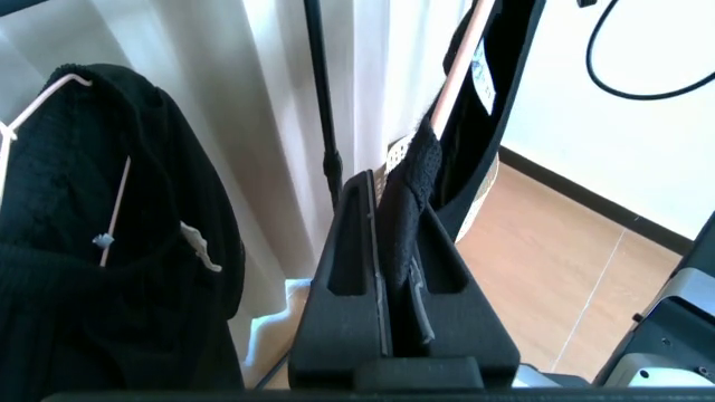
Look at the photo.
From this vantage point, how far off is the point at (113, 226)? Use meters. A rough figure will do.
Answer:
Roughly 0.37 m from the viewpoint.
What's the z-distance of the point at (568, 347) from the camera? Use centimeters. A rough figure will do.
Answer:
Its depth is about 121 cm.
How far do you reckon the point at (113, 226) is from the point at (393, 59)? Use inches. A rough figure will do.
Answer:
roughly 30 in
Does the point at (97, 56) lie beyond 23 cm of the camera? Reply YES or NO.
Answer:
YES
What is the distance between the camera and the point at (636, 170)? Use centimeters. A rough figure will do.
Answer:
I'd say 134 cm.
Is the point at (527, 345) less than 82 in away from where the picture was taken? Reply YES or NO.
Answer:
YES
